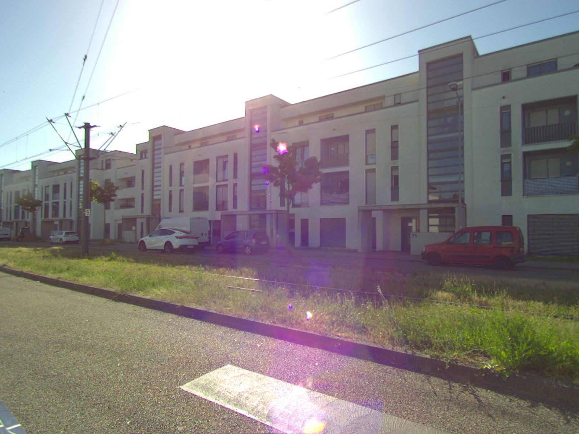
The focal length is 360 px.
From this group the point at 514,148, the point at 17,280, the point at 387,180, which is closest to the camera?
the point at 17,280

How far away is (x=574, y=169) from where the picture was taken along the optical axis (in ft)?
68.4

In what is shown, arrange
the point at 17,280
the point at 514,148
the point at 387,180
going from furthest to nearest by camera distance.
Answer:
the point at 387,180 > the point at 514,148 > the point at 17,280

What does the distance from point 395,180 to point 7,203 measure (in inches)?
2928

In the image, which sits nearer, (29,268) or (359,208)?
(29,268)

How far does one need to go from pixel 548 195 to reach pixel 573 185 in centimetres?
118

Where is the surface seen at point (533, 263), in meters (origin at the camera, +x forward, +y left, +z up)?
(15.91, -10.32, -1.90)

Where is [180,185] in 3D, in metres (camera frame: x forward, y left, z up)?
(38.79, 11.93, 3.34)

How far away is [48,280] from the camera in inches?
367

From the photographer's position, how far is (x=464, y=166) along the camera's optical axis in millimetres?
25273

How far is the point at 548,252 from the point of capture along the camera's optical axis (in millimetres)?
20272

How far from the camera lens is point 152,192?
4231 centimetres

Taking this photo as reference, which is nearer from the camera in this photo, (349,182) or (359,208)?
(359,208)

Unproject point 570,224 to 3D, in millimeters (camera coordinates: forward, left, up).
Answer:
(19890, -14790, -371)

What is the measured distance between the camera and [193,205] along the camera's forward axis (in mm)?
37534

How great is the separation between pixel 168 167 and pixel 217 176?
315 inches

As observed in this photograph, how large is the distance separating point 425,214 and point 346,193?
5.95 m

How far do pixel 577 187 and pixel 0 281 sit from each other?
25.3m

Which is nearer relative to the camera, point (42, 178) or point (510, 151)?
point (510, 151)

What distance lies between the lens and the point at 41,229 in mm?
58590

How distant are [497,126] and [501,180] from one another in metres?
3.12

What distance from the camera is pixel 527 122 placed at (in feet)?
72.5

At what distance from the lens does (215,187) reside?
35574mm
